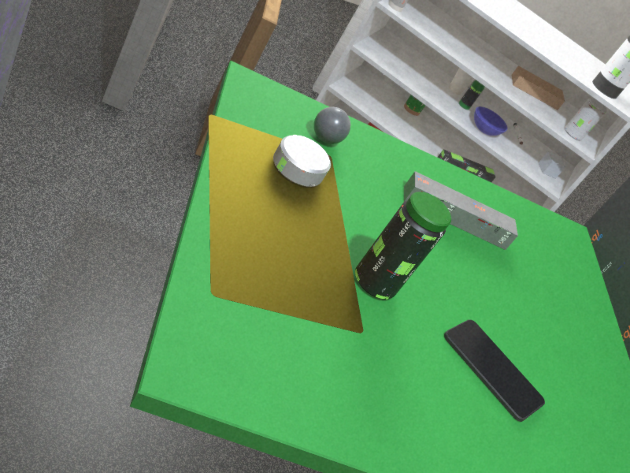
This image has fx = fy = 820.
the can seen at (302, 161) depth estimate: 48.2 inches.
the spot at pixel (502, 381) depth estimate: 44.3 inches.
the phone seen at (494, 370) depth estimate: 44.7 inches.
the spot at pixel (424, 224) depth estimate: 41.3 inches.
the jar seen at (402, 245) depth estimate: 42.2 inches.
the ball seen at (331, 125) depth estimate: 51.9 inches.
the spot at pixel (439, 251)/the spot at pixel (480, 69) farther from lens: The spot at pixel (480, 69).
